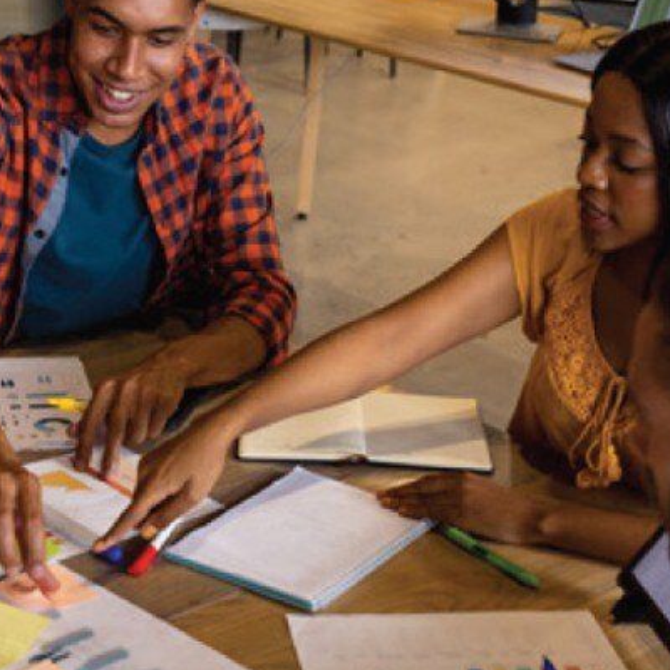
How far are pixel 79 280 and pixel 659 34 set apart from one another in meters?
0.80

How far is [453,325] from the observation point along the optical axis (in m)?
1.95

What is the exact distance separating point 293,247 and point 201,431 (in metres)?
2.89

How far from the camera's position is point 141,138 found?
2.08 meters

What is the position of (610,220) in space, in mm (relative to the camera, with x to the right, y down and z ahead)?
(311, -129, 1816)

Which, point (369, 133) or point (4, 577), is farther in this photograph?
point (369, 133)

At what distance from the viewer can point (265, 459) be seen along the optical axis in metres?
1.74

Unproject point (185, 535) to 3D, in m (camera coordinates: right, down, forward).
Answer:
(-0.15, 0.19, 1.57)

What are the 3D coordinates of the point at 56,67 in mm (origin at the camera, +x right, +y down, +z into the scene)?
(-346, -332, 2001)

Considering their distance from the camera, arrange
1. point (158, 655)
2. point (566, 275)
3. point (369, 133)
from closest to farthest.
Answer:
point (158, 655), point (566, 275), point (369, 133)

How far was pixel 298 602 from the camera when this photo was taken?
1464 mm

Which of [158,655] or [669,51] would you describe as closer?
[158,655]

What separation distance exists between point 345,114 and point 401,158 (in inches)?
21.1

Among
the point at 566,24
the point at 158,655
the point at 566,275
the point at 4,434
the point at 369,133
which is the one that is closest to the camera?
the point at 158,655

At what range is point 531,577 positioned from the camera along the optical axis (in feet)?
5.03

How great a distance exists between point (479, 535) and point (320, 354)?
327 millimetres

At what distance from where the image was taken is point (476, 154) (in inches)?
215

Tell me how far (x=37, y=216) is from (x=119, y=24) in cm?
29

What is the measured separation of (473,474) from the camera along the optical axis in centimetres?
168

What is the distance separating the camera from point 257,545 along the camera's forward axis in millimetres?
1556

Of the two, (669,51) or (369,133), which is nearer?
(669,51)

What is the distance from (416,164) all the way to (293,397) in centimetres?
361

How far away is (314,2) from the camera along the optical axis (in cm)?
426
